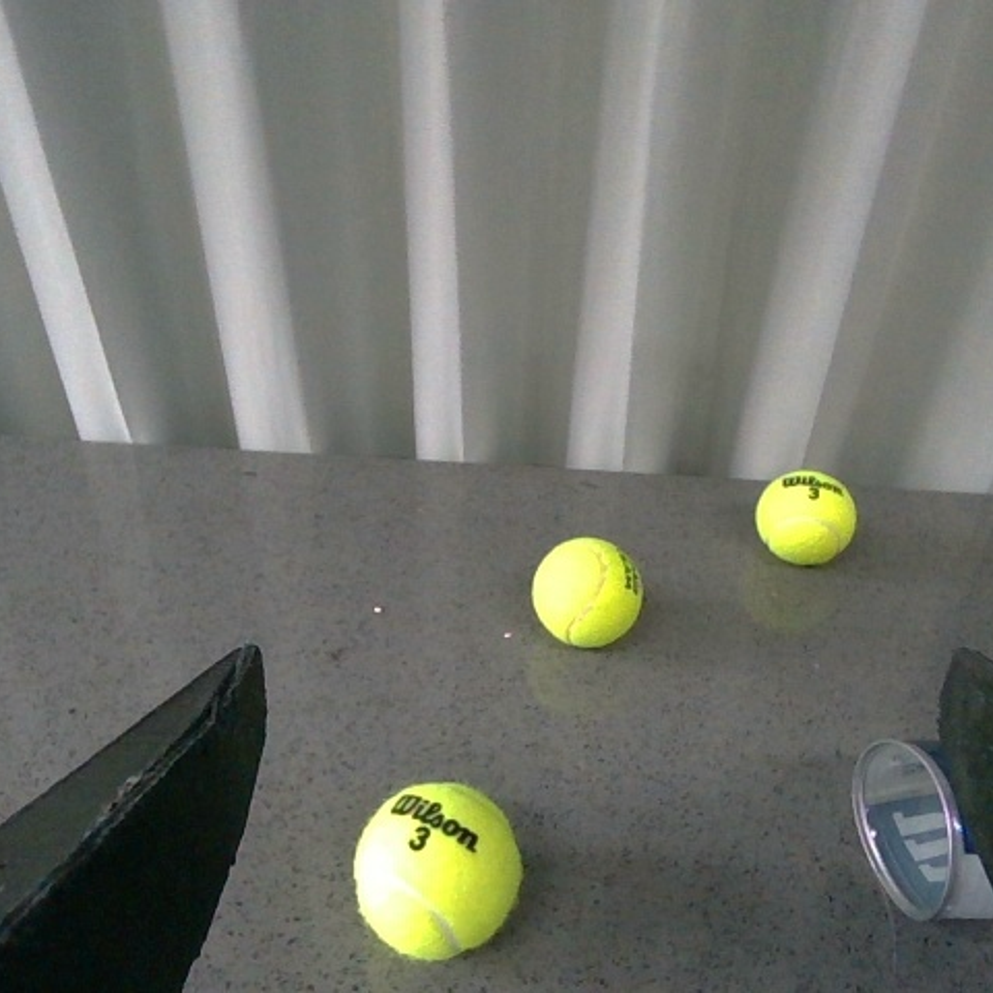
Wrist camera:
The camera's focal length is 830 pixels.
1. For alignment with the ball @ x=435, y=869, what lateral step should the arm take? (in centimeters)
left 4.1
2. How far ahead of the fingertips is the ball @ x=435, y=869, measured along the gripper's pointing direction? (in centimeters)
12.6
3. From the hand camera, give the ball @ x=435, y=869's vertical offset from the gripper centerline. (in centimeters)
down 20.7
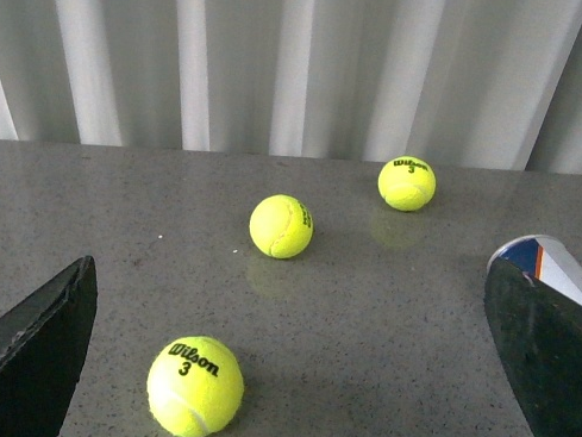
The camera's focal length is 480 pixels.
4. For alignment with the ball @ x=194, y=384, what lateral step should the arm take? (in centimeters)
left 4.1
5. How far ahead of the fingertips is the ball @ x=194, y=384, measured along the gripper's pointing direction? (in centimeters)
12.5
6. From the hand camera, give the ball @ x=194, y=384's vertical offset from the gripper centerline. (in centimeters)
down 20.5
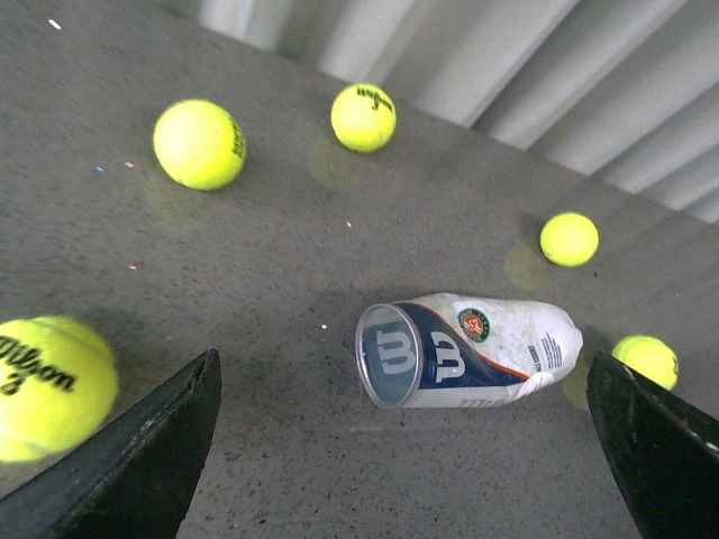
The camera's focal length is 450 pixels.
7. For alignment with the ball @ x=58, y=375, what lateral step should the arm take? (in centimeters)
left 14.5
8. How far ahead of the fingertips is the can, measured along the gripper's pointing direction? (in centimeters)
16.7
9. From the hand camera, give the ball @ x=58, y=375's vertical offset from the gripper centerline. (in centimeters)
down 7.1
